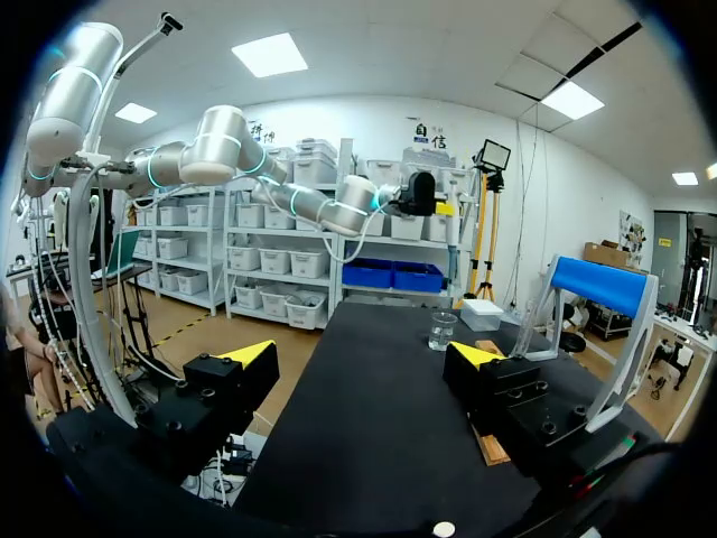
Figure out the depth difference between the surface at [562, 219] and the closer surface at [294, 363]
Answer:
65 cm
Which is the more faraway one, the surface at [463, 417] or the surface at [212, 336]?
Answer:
the surface at [212, 336]
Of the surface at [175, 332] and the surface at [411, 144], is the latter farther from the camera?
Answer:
yes
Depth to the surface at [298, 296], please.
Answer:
226 cm
